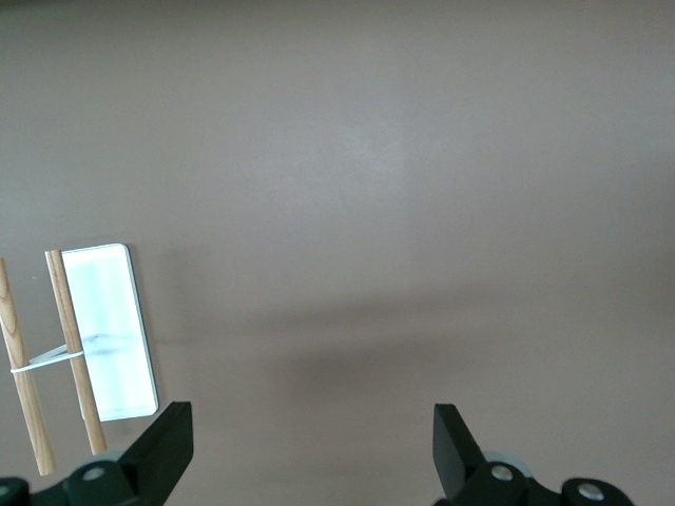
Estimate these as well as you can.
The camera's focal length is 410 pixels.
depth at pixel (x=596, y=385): 53.9 cm
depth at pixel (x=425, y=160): 51.6 cm
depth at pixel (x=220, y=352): 55.3 cm
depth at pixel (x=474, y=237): 52.5 cm
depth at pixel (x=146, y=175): 53.2 cm
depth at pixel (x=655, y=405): 53.9 cm
